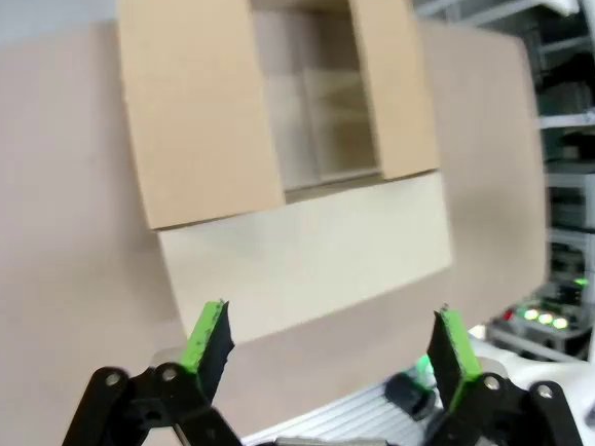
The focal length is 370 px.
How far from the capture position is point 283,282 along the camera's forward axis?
0.375m

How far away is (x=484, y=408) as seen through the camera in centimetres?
8.5

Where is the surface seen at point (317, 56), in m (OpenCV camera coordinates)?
(0.026, -0.230, 0.480)

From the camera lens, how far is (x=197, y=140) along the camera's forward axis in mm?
306

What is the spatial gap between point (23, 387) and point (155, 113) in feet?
1.293

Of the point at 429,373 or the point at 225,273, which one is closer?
the point at 225,273

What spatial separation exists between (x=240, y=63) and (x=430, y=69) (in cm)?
40.8

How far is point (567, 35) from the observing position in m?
1.807

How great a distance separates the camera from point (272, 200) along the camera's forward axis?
0.312 m

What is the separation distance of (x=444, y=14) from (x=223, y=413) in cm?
201.6

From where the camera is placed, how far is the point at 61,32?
0.346m

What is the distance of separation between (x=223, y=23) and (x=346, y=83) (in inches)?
9.98

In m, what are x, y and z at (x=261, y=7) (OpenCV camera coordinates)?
(-0.047, -0.280, 0.429)

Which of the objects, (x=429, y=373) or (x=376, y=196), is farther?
(x=429, y=373)

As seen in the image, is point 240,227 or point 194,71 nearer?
point 194,71

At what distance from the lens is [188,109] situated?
0.990ft

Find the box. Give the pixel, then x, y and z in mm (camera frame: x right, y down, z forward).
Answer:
(199, 115), at (-83, -91, 302)

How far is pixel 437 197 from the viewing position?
17.68 inches
